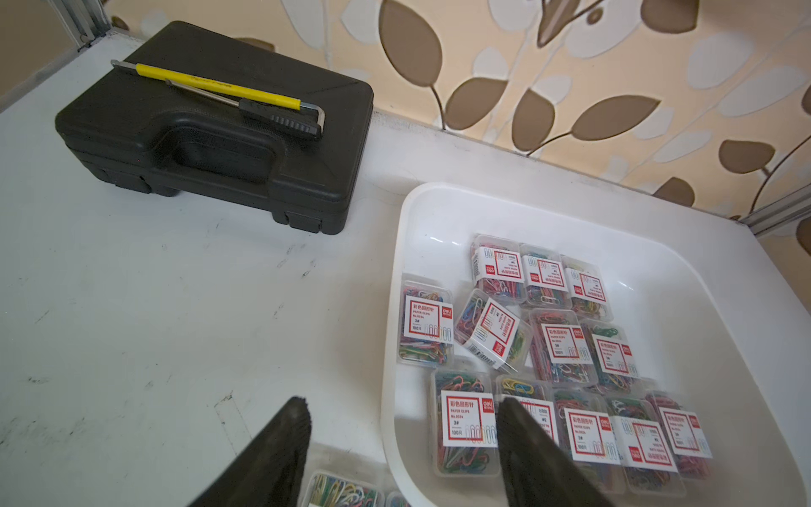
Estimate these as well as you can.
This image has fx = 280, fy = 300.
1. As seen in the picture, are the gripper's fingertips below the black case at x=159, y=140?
Yes
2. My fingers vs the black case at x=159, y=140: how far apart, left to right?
Left 207 mm
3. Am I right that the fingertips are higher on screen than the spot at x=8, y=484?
Yes
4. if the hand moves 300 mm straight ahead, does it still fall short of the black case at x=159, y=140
No
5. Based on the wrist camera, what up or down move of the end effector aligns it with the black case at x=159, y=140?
Up 60 mm
